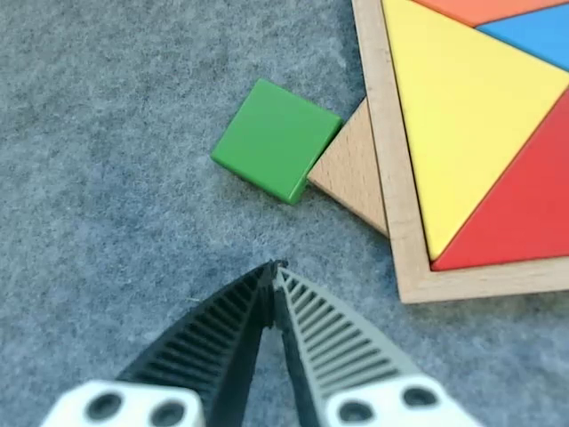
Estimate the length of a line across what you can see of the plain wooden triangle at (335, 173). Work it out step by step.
True size ≈ 2.4 cm
Edge pixels: (308, 178), (377, 167)
Apparent size = √((377 − 308)² + (178 − 167)²) = 70 px
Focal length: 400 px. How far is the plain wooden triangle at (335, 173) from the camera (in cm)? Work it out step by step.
Depth = focal length × true size ÷ apparent size = 400 × 2.4 ÷ 70 = 13.7 cm
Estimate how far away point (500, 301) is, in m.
0.13
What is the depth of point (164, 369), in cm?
8.8
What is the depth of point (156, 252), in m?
0.16
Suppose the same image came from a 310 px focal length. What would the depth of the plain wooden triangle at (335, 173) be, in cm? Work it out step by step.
Depth = focal length × true size ÷ apparent size = 310 × 2.4 ÷ 70 = 10.6 cm
